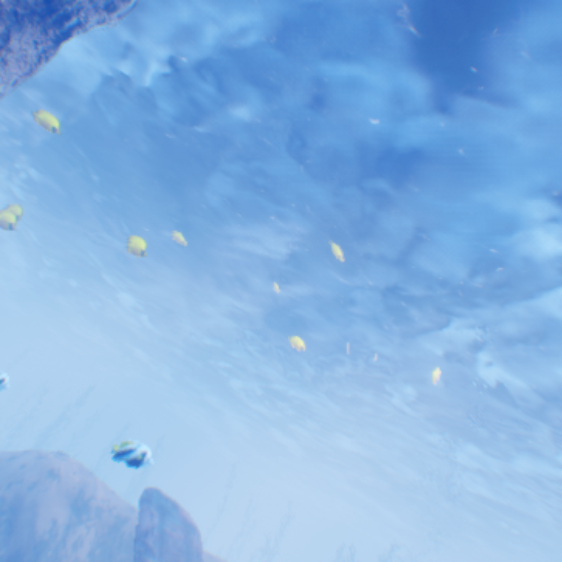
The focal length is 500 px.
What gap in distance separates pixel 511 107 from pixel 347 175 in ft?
16.0

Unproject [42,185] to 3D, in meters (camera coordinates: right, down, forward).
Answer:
(-12.24, -5.02, 25.19)

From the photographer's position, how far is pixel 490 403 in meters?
20.9

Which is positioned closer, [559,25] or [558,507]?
[559,25]

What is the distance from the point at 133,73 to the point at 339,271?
949 cm

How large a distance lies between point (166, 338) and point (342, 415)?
14.8 m

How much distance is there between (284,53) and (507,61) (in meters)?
4.85

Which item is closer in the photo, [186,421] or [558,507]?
[558,507]

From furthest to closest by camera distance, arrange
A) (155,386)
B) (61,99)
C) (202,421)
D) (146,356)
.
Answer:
(202,421) → (155,386) → (146,356) → (61,99)

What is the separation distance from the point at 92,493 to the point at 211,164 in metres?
10.1

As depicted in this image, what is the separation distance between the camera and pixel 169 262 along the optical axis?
83.4 feet

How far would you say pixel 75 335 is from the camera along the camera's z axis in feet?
194

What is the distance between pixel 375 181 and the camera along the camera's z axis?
517 inches

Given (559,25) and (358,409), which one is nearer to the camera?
(559,25)

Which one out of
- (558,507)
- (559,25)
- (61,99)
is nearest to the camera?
(559,25)

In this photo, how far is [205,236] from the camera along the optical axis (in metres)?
20.9

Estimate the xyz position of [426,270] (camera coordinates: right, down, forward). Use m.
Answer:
(4.52, -0.40, 15.36)

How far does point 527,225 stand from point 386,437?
74.7ft

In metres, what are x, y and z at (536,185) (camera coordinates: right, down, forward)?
(5.66, -2.16, 10.75)

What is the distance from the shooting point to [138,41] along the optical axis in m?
13.0

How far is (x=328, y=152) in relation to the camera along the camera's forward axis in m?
13.0

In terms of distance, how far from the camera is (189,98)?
14.0 m

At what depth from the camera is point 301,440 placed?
4502 cm
